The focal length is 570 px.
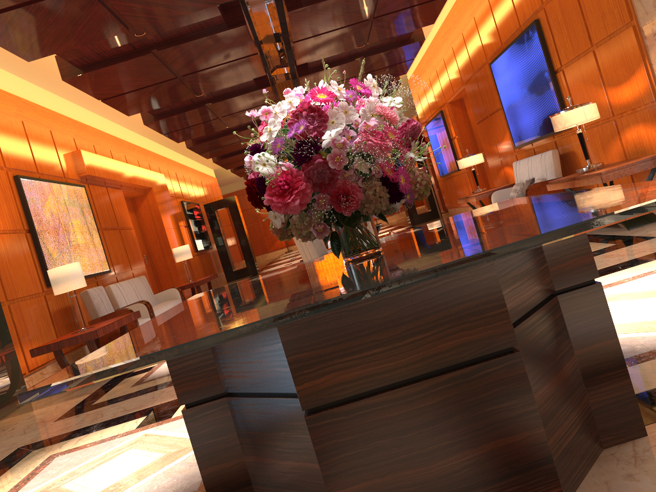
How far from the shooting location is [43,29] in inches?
200

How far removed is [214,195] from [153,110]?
1201cm

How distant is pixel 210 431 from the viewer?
5.57 ft

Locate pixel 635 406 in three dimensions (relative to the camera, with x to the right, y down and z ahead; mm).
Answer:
(923, 550, 1706)

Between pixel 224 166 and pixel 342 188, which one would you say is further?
pixel 224 166

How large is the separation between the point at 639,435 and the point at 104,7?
16.7ft

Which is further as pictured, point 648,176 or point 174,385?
point 648,176

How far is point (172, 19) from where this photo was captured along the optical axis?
590 centimetres

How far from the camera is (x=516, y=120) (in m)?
8.82

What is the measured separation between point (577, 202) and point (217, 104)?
840 cm

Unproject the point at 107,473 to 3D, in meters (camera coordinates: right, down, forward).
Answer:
(-1.11, 1.27, 2.87)

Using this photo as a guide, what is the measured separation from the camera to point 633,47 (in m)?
5.50

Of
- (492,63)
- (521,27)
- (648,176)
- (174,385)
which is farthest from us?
(492,63)

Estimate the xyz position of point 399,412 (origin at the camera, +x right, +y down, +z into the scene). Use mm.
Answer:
(164, 433, 1301)

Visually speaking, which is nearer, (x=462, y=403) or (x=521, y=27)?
(x=462, y=403)

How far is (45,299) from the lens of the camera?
6991 millimetres

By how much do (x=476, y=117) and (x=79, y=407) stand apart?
8574 mm

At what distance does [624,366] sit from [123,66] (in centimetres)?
620

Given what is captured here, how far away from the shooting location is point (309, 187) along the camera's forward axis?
5.61 ft

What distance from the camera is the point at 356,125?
70.6 inches

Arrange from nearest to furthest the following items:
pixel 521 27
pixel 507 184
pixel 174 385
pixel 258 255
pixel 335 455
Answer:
pixel 335 455
pixel 174 385
pixel 521 27
pixel 507 184
pixel 258 255

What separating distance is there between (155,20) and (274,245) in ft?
77.4

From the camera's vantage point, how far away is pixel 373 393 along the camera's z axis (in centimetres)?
131
